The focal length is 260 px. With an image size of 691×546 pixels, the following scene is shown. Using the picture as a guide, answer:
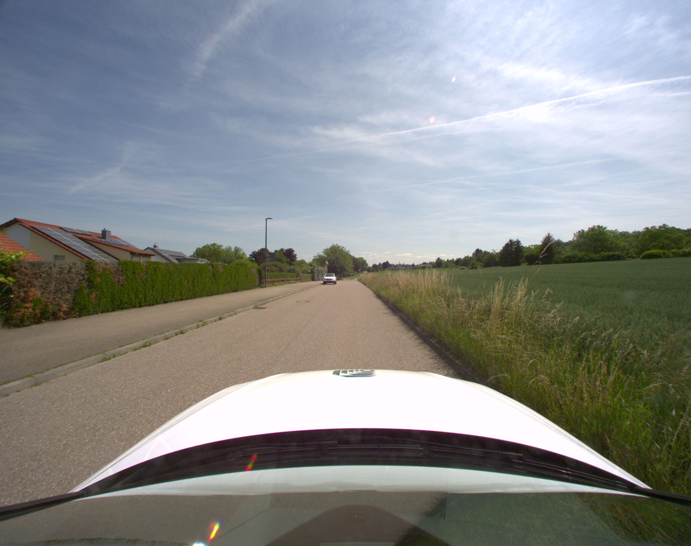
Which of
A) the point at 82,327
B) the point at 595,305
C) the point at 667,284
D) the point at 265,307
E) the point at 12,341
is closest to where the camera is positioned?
the point at 595,305

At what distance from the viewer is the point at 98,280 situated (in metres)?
8.18

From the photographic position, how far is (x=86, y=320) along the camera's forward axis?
7399 mm

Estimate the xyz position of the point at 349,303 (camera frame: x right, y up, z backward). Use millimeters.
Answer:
(-25, -1587, -12839)

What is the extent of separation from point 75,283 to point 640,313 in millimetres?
13005

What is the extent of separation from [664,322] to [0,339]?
11147 millimetres

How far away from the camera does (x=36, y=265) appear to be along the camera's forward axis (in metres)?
6.72

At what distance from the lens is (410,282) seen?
31.7 feet

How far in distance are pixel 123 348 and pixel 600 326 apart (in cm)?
765

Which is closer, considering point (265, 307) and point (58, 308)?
point (58, 308)

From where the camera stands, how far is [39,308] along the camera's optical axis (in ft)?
21.8

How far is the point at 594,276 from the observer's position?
36.8ft

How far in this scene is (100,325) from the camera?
6.72 meters

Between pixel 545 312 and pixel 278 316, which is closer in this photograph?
pixel 545 312

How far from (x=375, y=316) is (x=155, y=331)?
20.4 ft

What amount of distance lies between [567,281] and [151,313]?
50.4 ft

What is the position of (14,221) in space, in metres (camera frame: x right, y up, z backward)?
(-27.33, 4.02, -21.04)

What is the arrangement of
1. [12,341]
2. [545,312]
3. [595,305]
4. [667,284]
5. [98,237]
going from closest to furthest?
[545,312], [595,305], [12,341], [667,284], [98,237]

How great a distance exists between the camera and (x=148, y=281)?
33.1ft

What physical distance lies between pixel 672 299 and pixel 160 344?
33.9ft

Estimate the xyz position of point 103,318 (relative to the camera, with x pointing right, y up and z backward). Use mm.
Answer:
(-7272, -1374, -7612)

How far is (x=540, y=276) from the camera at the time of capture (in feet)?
46.7

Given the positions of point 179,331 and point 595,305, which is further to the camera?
point 179,331
